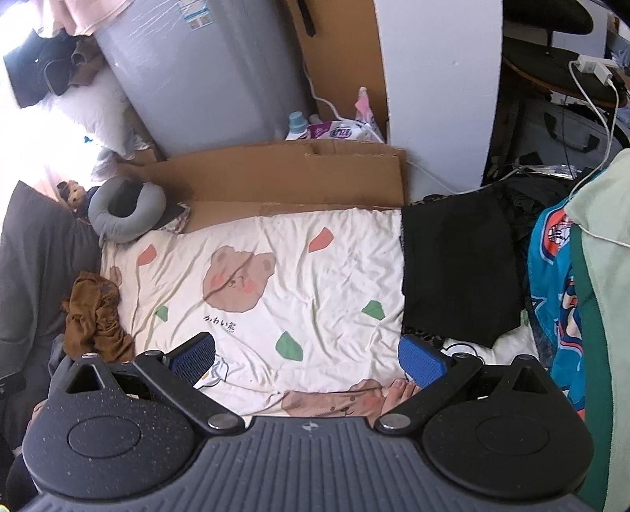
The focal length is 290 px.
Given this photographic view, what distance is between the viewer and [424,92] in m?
0.50

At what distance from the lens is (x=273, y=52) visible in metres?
0.65

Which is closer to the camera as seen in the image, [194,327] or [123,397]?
[123,397]

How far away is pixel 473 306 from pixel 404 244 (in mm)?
210

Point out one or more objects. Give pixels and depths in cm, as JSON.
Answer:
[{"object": "teal printed fabric", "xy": [554, 291], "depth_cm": 44.0}, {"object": "folded black garment", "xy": [456, 272], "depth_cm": 58.6}, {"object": "grey neck pillow", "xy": [124, 212], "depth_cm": 85.1}, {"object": "crumpled brown garment", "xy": [97, 315], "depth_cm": 70.1}, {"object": "cream bear-print bedspread", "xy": [275, 276], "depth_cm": 76.1}]

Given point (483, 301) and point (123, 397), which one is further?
point (483, 301)

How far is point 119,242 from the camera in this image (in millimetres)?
840

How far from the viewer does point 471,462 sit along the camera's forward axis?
0.04m

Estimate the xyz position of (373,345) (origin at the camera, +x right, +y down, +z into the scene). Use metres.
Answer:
(0.132, 0.163, 0.617)

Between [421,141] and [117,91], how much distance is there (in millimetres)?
926

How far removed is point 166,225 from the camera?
0.91m

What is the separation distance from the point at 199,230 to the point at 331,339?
56.6 cm

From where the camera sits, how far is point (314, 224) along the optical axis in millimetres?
819

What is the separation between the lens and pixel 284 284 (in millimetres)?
743

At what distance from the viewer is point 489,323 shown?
1.808ft

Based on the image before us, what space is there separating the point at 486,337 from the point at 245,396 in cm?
55.2

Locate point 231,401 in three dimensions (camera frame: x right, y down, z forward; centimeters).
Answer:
(-18.8, 30.0, 60.3)

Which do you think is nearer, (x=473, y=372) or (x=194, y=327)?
(x=473, y=372)
